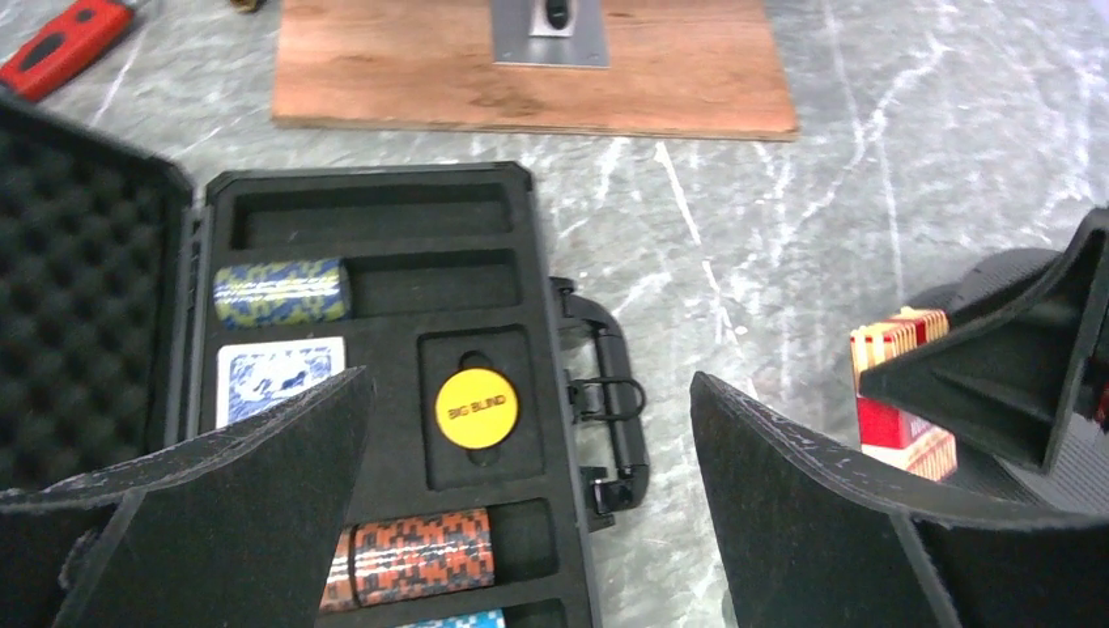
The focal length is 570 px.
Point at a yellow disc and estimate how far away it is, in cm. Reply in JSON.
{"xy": [475, 402], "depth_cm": 34.0}
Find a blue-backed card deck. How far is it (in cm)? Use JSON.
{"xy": [267, 372], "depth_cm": 30.9}
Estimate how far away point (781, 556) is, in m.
0.09
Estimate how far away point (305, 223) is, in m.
0.38
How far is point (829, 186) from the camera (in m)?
0.49
